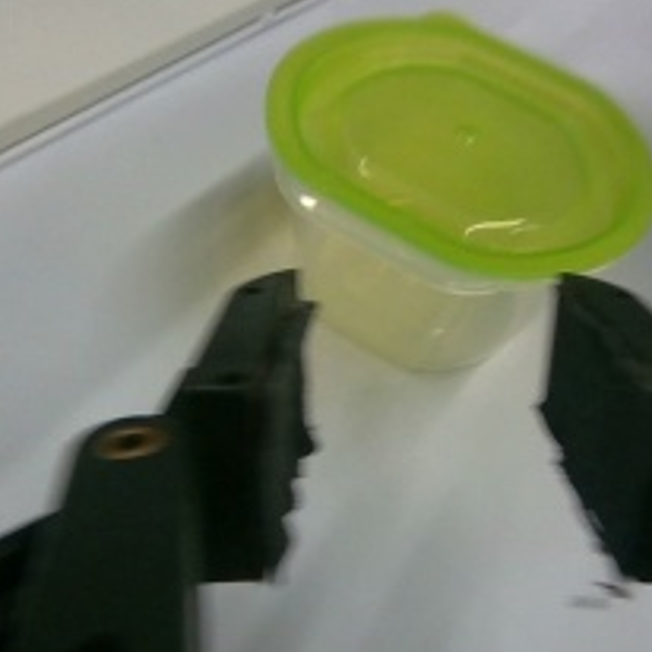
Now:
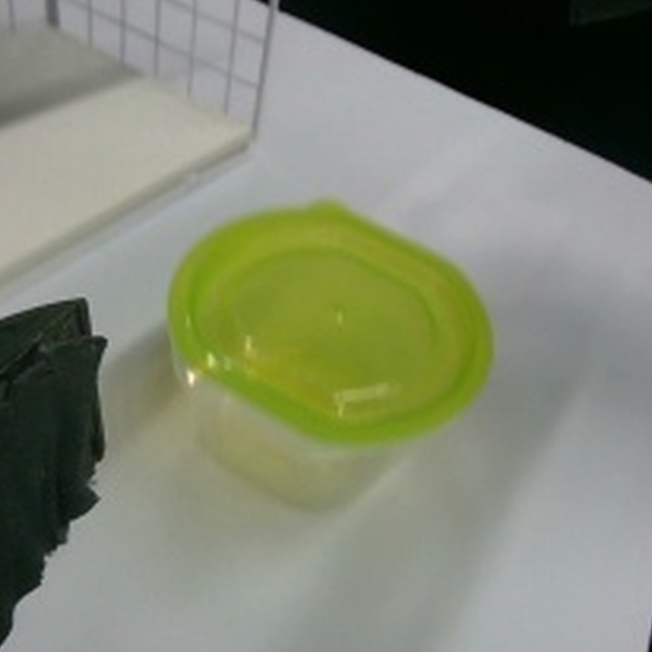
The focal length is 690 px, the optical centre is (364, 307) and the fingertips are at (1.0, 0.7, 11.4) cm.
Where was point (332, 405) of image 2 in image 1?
[465, 238]
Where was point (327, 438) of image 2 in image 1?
[470, 269]
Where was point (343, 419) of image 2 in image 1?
[487, 248]
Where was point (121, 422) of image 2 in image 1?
[203, 272]
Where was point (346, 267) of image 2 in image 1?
[472, 88]
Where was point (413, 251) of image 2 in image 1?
[550, 73]
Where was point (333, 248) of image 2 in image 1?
[455, 66]
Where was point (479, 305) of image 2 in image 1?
[636, 136]
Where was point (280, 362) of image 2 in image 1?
[402, 186]
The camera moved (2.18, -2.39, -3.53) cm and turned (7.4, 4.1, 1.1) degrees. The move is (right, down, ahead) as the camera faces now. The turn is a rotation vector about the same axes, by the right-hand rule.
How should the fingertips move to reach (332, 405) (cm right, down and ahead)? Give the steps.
Match in image 1: (465, 238)
Lens distortion: small
Without the rotation = (465, 238) rotated by (-7.4, -4.1, -1.1) degrees = (414, 326)
Parallax in x = 414 - 332 = 82 px
Pixels from centre = 414 - 364 = 50 px
Depth = (focal length * move right - pixels from centre * move ahead) / parallax = (690 * 2.18 - 50 * (-3.53)) / 82 = (1504.2 - (-176.5)) / 82 = 1680.7 / 82 = 20.5 cm
Right of the camera = (x - centre x) * depth / focal length = (332 - 364) * 20.5 / 690 = -1.0 cm
Down from the camera = (y - centre y) * depth / focal length = (405 - 307) * 20.5 / 690 = 2.9 cm
From the fingertips = (right, down, depth) - fingertips = (-1.0, 2.9, 20.5) - (1.0, 0.7, 11.4) = (-2.0, 2.2, 9.1) cm
Between the fingers? no
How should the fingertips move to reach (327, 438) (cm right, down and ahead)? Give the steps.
Match in image 1: (470, 269)
Lens distortion: small
Without the rotation = (470, 269) rotated by (-7.4, -4.1, -1.1) degrees = (420, 357)
Parallax in x = 420 - 327 = 93 px
Pixels from centre = 420 - 364 = 56 px
Depth = (focal length * move right - pixels from centre * move ahead) / parallax = (690 * 2.18 - 56 * (-3.53)) / 93 = (1504.2 - (-197.68)) / 93 = 1701.88 / 93 = 18.3 cm
Right of the camera = (x - centre x) * depth / focal length = (327 - 364) * 18.3 / 690 = -1.0 cm
Down from the camera = (y - centre y) * depth / focal length = (438 - 307) * 18.3 / 690 = 3.5 cm
From the fingertips = (right, down, depth) - fingertips = (-1.0, 3.5, 18.3) - (1.0, 0.7, 11.4) = (-2.0, 2.8, 6.9) cm
Between the fingers? no
